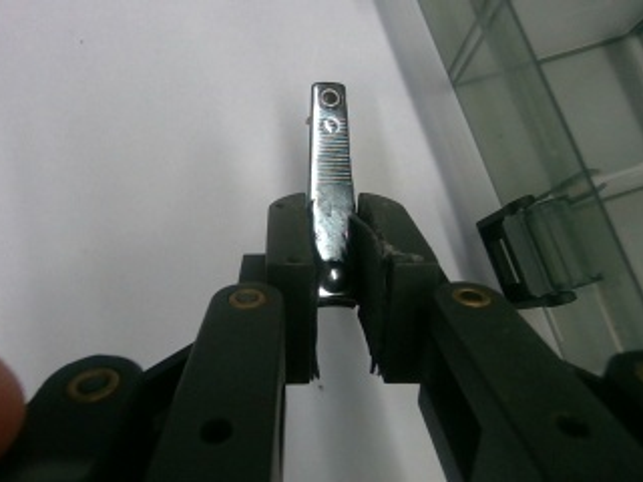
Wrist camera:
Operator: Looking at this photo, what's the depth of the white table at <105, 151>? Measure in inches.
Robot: 5 inches
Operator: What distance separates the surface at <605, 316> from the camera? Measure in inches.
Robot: 4 inches
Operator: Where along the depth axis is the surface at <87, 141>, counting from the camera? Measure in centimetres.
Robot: 14 centimetres
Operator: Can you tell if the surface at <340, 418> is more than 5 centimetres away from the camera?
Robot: yes
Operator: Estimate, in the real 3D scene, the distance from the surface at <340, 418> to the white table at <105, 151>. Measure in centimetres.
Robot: 11 centimetres
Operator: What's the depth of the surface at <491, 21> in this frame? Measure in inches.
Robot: 4 inches
